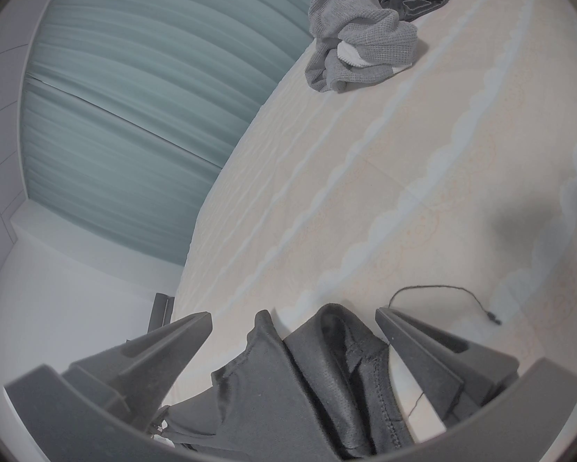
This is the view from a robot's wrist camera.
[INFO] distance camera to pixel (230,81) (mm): 973
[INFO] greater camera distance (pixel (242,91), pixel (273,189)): pixel (242,91)
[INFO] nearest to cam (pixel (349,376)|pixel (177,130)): pixel (349,376)
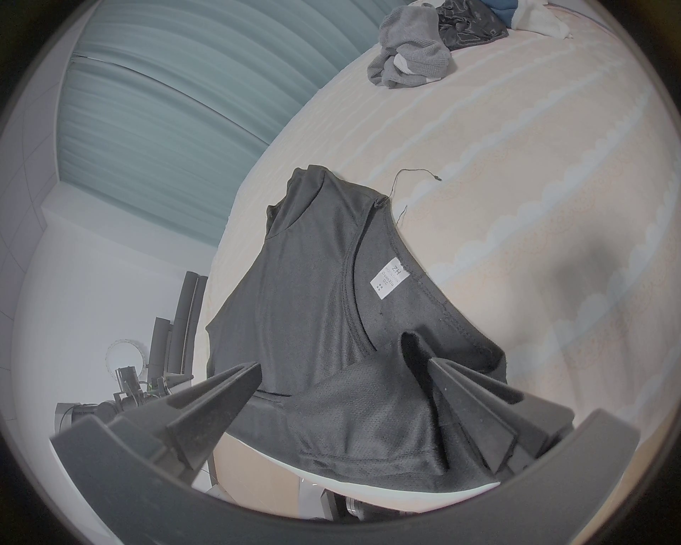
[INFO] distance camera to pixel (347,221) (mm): 207
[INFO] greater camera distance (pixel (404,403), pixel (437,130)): pixel (437,130)
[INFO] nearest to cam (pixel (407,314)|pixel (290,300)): pixel (407,314)
